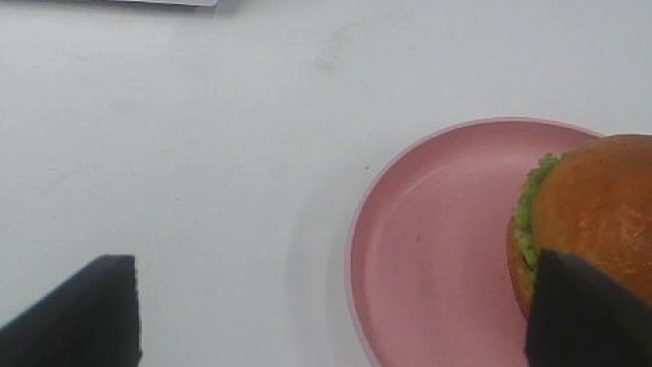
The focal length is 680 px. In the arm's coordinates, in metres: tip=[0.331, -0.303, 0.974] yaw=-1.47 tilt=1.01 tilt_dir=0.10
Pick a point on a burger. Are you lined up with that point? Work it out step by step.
Burger: pixel (643, 237)
Spot straight below the gripper: below the image
Error right in the image ≈ 0.132 m
Error up in the image ≈ 0.087 m
Image right, in the arm's axes = (cos(yaw), sin(yaw)) = (cos(-1.47), sin(-1.47)) = (0.101, -0.995)
Image up, in the arm's axes = (-sin(yaw), cos(yaw)) = (0.995, 0.101)
Move = error right × image right + error up × image up = 0.132 × (0.101, -0.995) + 0.087 × (0.995, 0.101) = (0.100, -0.123) m
New position = tip + move = (0.331, -0.303) + (0.100, -0.123) = (0.431, -0.426) m
Distance to move = √(0.100² + (-0.123)²) = 0.159 m
Lined up (within 0.02 m)? 0.159 ≥ 0.02, so no
